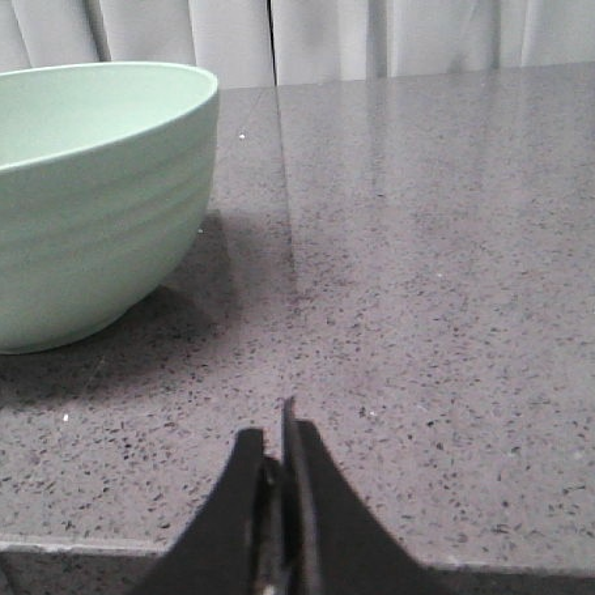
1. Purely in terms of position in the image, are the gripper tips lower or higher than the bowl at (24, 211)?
In the image, the gripper tips appear lower than the bowl at (24, 211).
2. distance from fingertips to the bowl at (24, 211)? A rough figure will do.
That's about 0.13 meters.
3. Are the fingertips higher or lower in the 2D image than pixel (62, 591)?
In the 2D image, the fingertips appear higher than pixel (62, 591).
